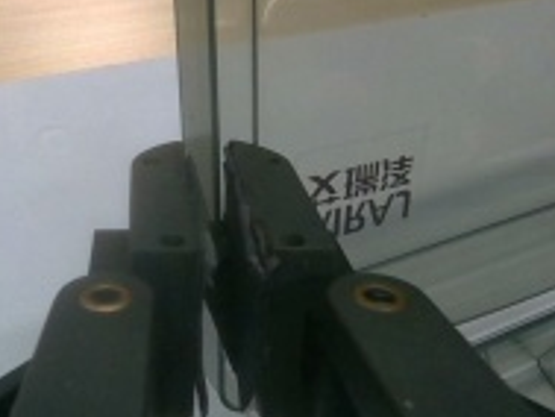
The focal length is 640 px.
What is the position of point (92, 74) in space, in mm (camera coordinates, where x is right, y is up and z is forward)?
(-66, 48, 218)

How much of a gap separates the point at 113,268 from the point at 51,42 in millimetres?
207

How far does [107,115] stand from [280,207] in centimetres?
13.5

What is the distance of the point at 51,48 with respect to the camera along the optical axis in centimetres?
25.3

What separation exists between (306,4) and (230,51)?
0.016m

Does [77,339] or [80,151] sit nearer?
[77,339]

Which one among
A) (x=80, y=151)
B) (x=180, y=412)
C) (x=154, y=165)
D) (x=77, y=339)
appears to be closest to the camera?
(x=77, y=339)

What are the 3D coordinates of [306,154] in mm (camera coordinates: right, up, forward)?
(5, 11, 130)

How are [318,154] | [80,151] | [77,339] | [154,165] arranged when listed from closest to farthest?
[77,339] < [154,165] < [318,154] < [80,151]

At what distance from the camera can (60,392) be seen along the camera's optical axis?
0.186 feet

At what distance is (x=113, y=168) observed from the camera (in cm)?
19.5

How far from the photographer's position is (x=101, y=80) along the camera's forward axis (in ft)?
0.714

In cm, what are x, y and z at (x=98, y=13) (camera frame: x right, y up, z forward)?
(-8.1, 8.9, 27.5)

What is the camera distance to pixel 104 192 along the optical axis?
0.188m

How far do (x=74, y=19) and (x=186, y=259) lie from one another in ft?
0.732

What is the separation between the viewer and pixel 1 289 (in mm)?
160

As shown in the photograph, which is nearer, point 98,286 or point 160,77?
point 98,286

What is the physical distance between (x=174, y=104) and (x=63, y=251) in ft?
0.235

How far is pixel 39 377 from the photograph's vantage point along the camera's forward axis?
58 millimetres

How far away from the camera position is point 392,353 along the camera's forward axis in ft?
0.220

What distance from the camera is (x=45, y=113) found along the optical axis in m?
0.201

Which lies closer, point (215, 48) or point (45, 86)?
point (215, 48)
